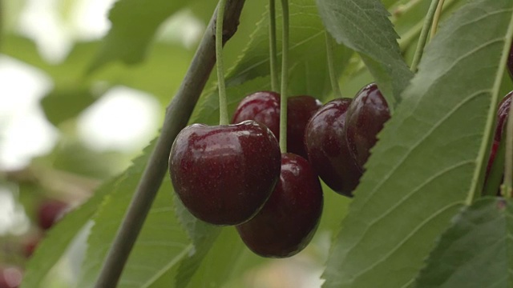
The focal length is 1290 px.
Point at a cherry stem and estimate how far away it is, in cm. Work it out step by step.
Pixel: (332, 66)
Endpoints: (326, 30), (337, 98)
Size in the image = √((337 - 326)² + (98 - 30)²) = 69 px
Physical size ≈ 1.7 cm
Distance = focal length · physical size / size in the image = 1290 · 1.7 / 69 = 31.8 cm
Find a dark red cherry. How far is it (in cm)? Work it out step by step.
Pixel: (224, 170)
Endpoints: (172, 182), (279, 157)
Size in the image = √((279 - 172)² + (182 - 157)²) = 110 px
Physical size ≈ 2.5 cm
Distance = focal length · physical size / size in the image = 1290 · 2.5 / 110 = 29.3 cm
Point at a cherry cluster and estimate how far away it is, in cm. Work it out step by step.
Pixel: (270, 174)
Endpoints: (183, 203), (389, 117)
Size in the image = √((389 - 183)² + (203 - 117)²) = 223 px
Physical size ≈ 5.2 cm
Distance = focal length · physical size / size in the image = 1290 · 5.2 / 223 = 30.1 cm
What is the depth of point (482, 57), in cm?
27.9
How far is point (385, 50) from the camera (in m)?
0.28
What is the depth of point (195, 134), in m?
0.30
